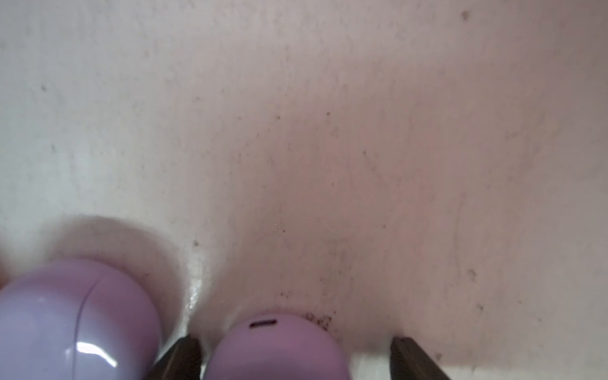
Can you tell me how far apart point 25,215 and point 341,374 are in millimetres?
109

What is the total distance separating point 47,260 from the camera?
0.09 metres

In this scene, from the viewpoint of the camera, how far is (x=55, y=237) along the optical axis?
0.09 m

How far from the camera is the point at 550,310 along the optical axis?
0.09 metres

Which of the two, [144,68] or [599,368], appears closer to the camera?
[144,68]

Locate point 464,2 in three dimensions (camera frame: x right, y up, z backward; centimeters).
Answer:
(4.4, 4.7, -7.6)

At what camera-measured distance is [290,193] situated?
0.09 m

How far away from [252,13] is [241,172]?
41 millimetres

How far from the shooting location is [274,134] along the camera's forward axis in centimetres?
8.1

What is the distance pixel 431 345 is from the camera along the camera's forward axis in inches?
3.77

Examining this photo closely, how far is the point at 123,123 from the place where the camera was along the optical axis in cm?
7.9

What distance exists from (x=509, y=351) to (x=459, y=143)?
0.07m

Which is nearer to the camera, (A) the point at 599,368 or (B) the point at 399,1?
(B) the point at 399,1

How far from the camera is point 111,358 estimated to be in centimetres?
7.6

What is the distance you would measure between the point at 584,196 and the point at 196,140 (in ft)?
0.40

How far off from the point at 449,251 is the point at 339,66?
0.213 feet

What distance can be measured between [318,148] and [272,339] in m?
0.05

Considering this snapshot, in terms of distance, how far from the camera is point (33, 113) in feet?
0.26

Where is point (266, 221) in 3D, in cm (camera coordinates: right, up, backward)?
(-1.2, -1.0, -8.7)

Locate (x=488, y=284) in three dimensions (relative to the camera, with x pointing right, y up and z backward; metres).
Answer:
(0.062, -0.030, -0.091)
